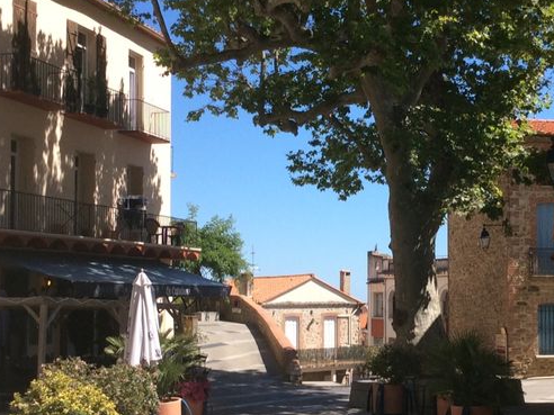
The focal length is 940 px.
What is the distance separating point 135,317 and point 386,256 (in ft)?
178

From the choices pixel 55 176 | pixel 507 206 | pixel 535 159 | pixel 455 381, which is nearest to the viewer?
pixel 455 381

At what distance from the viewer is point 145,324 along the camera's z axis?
46.3ft

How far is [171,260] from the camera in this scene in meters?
27.5

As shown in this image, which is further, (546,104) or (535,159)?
(546,104)

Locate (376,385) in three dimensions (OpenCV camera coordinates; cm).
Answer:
(202, 361, 1893)

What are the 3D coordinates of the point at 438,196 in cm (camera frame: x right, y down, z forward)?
(341, -24, 1975)

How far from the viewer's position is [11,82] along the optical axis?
898 inches

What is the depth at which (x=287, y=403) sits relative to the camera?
22653 millimetres

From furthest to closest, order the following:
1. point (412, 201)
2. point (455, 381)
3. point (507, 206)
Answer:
point (507, 206), point (412, 201), point (455, 381)

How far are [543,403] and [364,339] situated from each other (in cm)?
3470

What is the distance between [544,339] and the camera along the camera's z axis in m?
31.7

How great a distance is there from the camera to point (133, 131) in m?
27.0

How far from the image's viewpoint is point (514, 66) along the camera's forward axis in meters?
20.0

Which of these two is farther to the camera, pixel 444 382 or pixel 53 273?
pixel 53 273

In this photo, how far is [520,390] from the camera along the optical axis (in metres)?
18.2

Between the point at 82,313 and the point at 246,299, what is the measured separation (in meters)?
13.5

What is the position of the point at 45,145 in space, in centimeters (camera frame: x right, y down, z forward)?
(-570, -152, 2412)

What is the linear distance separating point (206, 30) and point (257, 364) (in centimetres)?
1519

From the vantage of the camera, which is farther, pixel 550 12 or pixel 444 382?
pixel 550 12

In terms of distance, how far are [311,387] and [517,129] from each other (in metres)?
10.5

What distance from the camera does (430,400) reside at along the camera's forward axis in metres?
18.4

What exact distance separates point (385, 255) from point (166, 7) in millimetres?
50352
